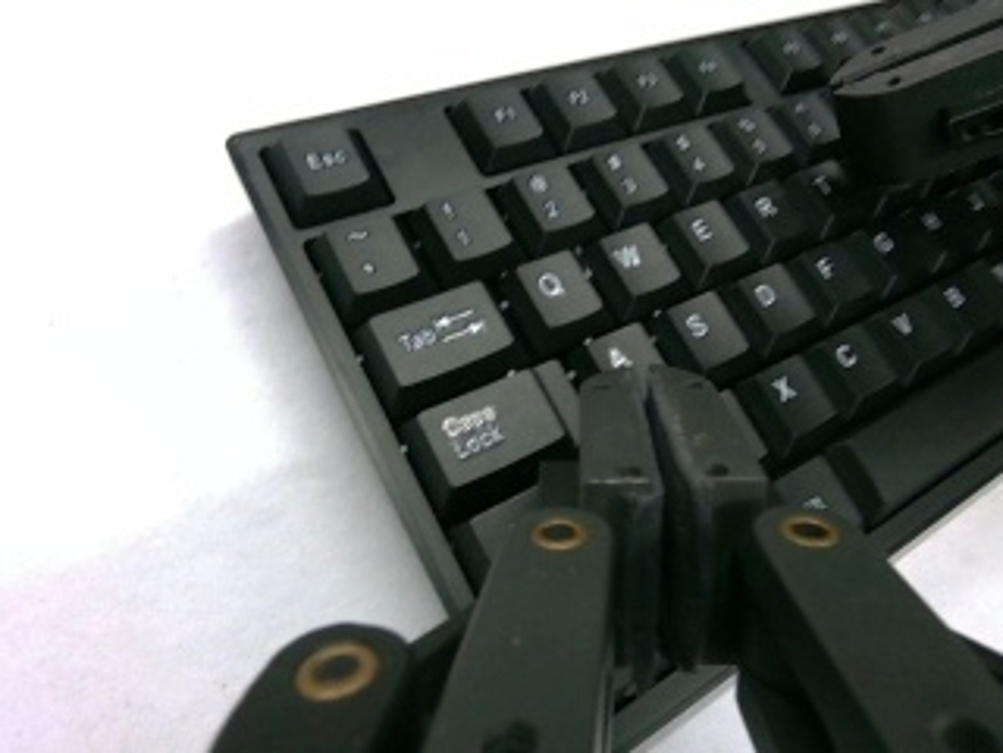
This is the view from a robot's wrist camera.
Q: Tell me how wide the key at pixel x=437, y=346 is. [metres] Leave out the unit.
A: 0.024
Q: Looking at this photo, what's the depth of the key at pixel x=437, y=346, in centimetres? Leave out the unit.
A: 11.8
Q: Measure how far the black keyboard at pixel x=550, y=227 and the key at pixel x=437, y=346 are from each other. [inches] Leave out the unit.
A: 1.3
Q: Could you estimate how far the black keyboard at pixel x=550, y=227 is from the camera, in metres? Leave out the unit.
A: 0.133
